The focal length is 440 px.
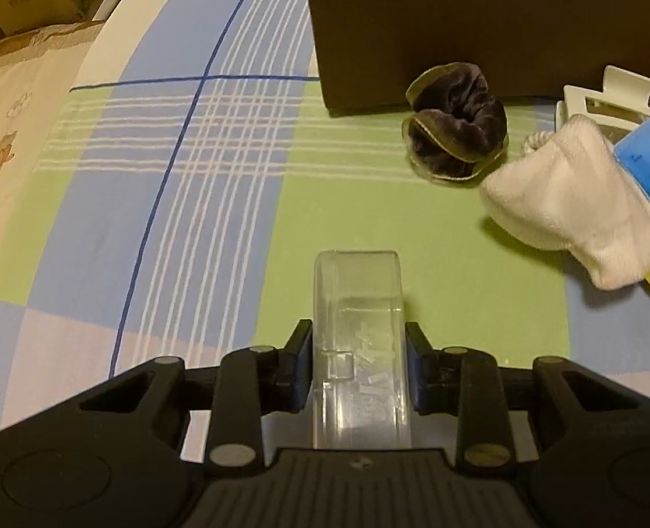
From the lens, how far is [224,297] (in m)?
0.212

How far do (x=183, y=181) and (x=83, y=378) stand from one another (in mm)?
126

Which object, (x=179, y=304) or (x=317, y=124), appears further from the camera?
(x=317, y=124)

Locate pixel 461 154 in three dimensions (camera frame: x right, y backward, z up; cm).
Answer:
(6.6, -19.9, 5.3)

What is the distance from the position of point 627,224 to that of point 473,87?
0.347 ft

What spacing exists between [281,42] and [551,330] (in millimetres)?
253

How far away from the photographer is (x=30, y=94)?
726 millimetres

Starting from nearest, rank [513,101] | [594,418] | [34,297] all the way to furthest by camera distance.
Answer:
[594,418] → [34,297] → [513,101]

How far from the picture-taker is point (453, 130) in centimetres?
19.6

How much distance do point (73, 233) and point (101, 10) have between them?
38.96 inches

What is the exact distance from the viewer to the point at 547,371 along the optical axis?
0.290 ft

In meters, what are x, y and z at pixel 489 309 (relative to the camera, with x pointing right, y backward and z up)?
(0.077, -0.195, -0.022)

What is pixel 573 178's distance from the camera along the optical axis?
15.5cm

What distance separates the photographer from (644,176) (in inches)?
6.76

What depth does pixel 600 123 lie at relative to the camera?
0.662 feet

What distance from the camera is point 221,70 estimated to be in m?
0.275

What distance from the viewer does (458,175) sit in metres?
0.216

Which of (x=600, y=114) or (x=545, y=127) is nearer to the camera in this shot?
(x=600, y=114)

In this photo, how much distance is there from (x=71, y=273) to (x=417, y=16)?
0.235m

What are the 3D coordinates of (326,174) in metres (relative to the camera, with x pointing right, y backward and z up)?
(0.000, -0.234, 0.049)

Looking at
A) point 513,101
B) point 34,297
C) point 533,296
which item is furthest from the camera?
point 513,101

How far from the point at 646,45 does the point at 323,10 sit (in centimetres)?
19.6

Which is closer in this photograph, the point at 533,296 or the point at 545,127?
the point at 533,296
